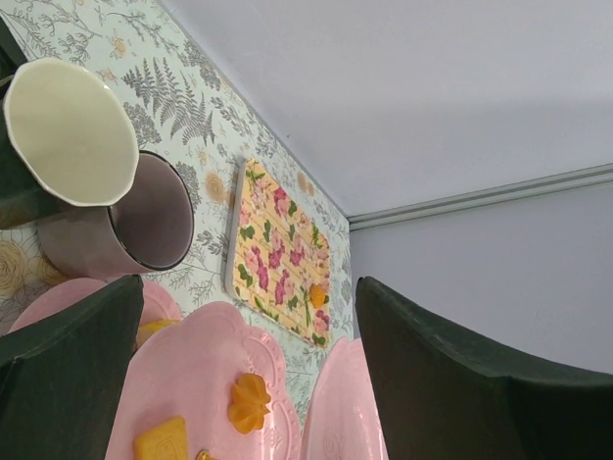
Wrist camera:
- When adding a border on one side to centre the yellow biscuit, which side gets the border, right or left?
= left
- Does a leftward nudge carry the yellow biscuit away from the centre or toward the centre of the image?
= away from the centre
